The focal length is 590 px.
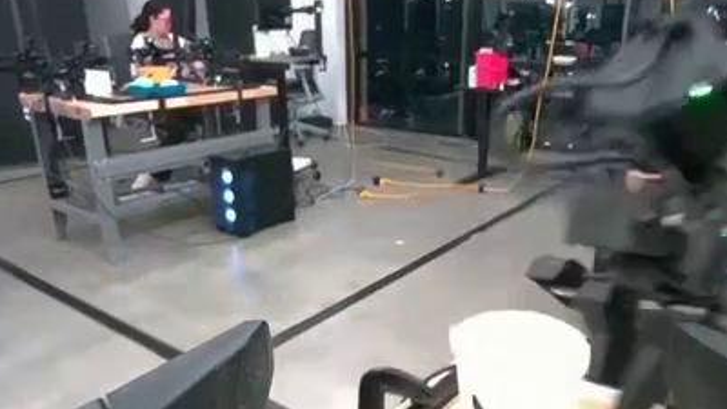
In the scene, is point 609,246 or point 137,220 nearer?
point 609,246

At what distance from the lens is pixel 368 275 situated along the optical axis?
3130mm

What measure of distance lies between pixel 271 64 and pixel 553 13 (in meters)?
2.403

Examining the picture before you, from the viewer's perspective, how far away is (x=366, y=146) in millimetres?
5943

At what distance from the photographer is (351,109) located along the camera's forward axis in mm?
6116

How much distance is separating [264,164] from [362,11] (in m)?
2.751

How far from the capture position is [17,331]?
2.638 m

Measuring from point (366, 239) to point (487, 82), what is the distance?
174.2cm

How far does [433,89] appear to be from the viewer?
569.2cm

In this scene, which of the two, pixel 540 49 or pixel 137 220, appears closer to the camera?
pixel 137 220

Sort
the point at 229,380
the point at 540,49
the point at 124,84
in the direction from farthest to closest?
the point at 540,49
the point at 124,84
the point at 229,380

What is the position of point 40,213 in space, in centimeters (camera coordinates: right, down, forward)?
(-212.9, 7.0, 413.3)

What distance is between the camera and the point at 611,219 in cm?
32.0

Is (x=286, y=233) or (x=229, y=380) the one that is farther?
(x=286, y=233)

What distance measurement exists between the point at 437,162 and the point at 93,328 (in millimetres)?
3392

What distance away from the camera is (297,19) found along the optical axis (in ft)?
15.672

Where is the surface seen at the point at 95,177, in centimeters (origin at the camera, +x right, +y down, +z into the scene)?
(-139.8, -13.6, 326.2)

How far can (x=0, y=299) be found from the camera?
9.670ft

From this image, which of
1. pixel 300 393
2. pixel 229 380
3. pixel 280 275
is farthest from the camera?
pixel 280 275

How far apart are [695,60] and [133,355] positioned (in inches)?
98.10

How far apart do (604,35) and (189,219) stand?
349.6cm

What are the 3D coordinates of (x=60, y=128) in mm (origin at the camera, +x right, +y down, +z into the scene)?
(-1648, -411, 3440)

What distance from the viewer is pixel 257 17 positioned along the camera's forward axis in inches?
173.27
